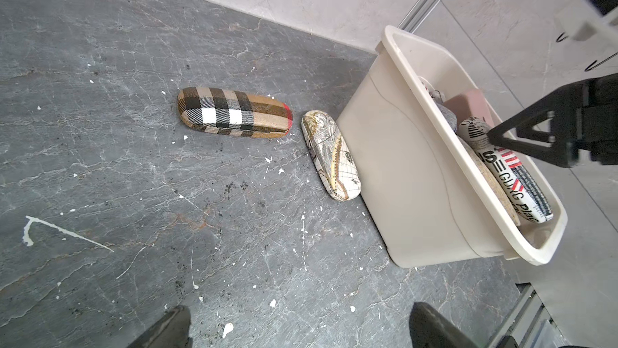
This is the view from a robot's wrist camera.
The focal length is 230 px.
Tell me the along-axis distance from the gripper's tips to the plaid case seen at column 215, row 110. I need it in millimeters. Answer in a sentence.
Depth-wise, along the approach, the plaid case seen at column 215, row 110 lies in front of the fingers by 235 millimeters.
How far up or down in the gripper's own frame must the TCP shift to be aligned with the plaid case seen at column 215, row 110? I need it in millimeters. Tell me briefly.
It's 44 millimeters up.
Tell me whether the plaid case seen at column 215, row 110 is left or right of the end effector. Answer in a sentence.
With respect to the fingers, the plaid case seen at column 215, row 110 is located on the left.
